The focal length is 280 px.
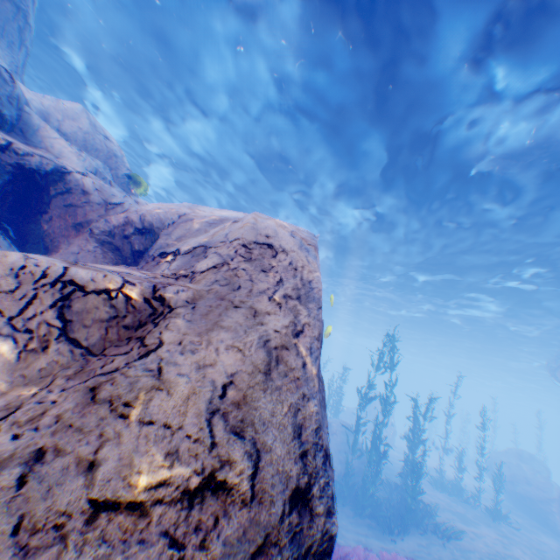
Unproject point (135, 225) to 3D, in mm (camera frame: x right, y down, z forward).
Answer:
(-2544, -961, 4918)

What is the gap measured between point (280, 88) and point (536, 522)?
28.2 meters

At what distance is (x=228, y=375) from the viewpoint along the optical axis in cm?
195

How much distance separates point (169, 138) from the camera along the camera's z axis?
14609mm

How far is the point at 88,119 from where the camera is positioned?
754cm

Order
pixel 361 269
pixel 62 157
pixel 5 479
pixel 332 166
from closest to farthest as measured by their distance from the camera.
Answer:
pixel 5 479 → pixel 62 157 → pixel 332 166 → pixel 361 269

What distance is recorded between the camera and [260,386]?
2.02 meters

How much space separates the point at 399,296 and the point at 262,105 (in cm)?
1984

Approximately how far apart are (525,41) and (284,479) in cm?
1022

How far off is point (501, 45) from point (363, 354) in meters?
72.4

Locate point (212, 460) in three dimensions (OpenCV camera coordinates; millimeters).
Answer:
(-390, 1039, 1610)

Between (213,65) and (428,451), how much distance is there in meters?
41.9

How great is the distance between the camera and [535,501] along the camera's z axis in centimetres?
1756

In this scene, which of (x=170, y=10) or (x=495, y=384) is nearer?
(x=170, y=10)

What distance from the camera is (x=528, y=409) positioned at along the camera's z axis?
65.5 meters

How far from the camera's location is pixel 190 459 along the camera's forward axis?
1.57 meters

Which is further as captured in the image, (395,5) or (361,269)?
(361,269)

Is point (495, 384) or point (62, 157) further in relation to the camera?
point (495, 384)

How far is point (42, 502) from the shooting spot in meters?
1.27

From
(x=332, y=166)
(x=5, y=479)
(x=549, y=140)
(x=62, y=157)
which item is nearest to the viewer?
(x=5, y=479)

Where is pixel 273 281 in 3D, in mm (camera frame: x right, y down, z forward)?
(-68, 14, 2898)

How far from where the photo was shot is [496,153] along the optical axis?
946 cm

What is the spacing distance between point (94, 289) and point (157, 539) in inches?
71.5
